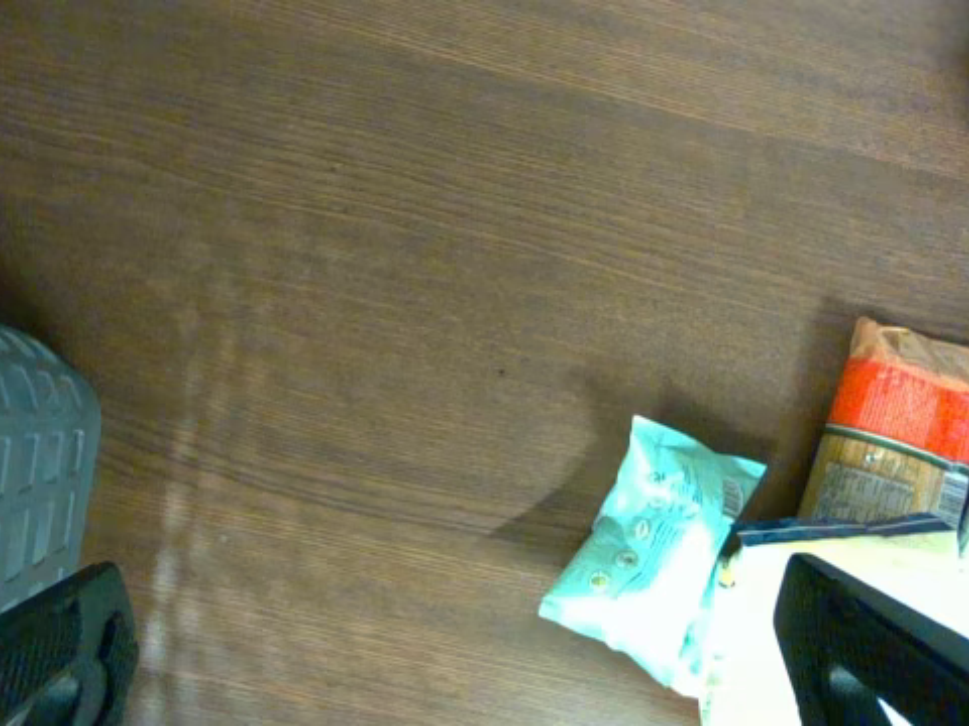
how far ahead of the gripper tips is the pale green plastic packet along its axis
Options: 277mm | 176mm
176mm
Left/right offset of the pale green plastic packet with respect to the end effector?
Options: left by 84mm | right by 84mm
right by 84mm
